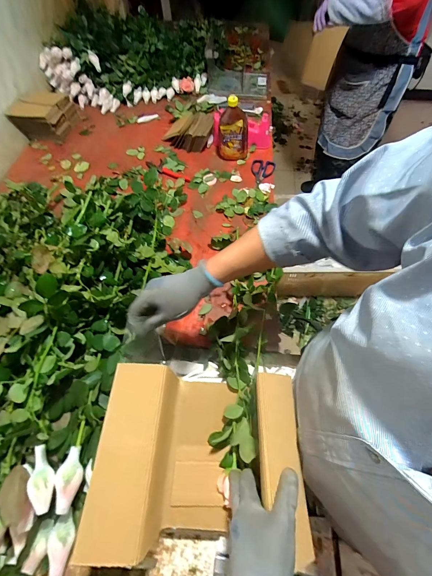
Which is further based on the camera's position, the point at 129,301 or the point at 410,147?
the point at 129,301

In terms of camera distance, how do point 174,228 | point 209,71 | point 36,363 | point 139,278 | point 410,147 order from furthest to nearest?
point 209,71 > point 174,228 > point 139,278 > point 36,363 > point 410,147

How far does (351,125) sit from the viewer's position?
1239 mm

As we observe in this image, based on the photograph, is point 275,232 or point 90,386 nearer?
point 275,232

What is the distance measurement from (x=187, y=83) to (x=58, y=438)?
1.30m

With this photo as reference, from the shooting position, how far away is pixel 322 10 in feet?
2.79

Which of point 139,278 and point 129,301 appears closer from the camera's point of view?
point 129,301

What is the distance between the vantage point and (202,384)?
0.58 m

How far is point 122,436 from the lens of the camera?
0.41m

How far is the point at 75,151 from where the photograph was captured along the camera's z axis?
990mm

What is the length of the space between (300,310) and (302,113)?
1.94 metres

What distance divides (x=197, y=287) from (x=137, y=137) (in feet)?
2.81

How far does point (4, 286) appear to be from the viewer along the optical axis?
1.978 feet

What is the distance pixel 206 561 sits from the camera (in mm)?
501

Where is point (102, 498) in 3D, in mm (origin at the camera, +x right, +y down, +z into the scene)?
(-131, 240, 375)

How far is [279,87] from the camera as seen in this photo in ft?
5.25

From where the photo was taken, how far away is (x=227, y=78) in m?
1.16

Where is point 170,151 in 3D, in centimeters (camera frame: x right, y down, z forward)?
(-16.5, -50.6, 95.7)

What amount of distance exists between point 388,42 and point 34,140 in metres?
1.51

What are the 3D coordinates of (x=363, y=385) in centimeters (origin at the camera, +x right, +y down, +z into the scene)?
(14.4, 9.1, 27.8)

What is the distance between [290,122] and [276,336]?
8.133 ft

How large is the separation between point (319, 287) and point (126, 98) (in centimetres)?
129.6

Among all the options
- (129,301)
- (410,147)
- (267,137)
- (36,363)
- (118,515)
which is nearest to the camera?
(410,147)
